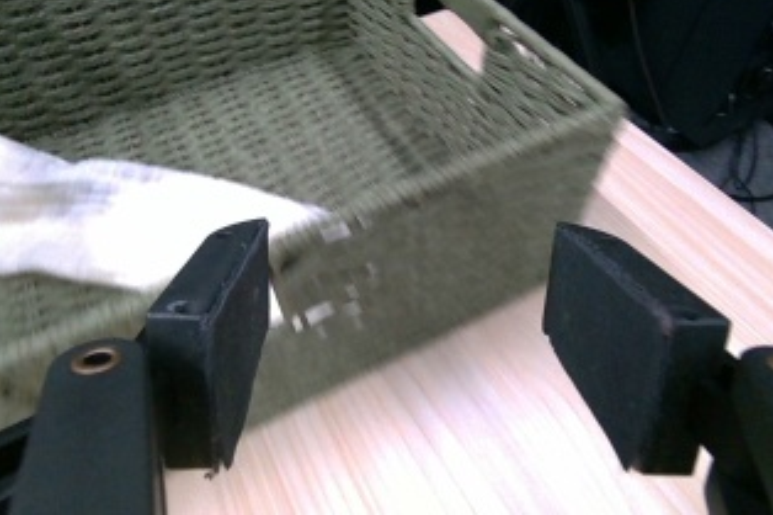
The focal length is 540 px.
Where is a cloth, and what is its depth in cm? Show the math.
Location: (11, 213)
Endpoints: (88, 282), (115, 162)
Apparent size = √((115 − 88)² + (282 − 162)²) = 123 px
True size ≈ 7.1 cm
Depth = focal length × true size ÷ apparent size = 540 × 7.1 ÷ 123 = 31.2 cm
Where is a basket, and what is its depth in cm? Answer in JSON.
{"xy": [212, 50], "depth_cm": 39.1}
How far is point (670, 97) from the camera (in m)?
1.194
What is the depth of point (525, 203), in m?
0.223
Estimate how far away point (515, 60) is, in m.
0.259
